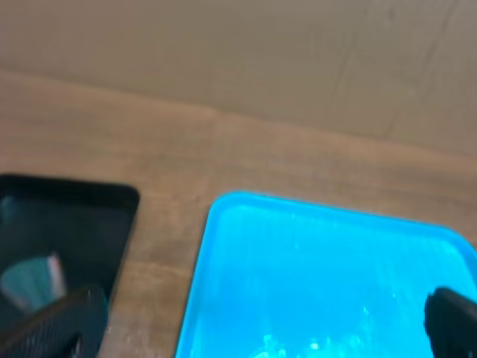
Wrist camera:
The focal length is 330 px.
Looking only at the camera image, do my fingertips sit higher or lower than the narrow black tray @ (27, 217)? lower
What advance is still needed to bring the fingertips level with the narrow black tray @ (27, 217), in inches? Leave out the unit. 11.1
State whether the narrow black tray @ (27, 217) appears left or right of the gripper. left
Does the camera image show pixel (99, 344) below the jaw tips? yes
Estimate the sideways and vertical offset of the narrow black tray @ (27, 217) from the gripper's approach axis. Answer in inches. left by 11.9 / down by 5.8
